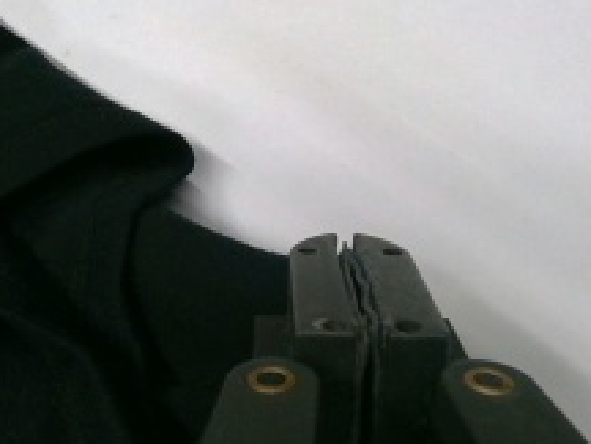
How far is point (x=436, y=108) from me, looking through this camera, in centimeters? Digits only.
17.7

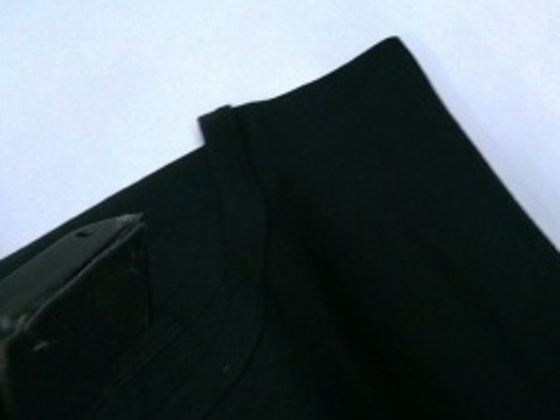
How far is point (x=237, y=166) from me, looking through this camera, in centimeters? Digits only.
22.0

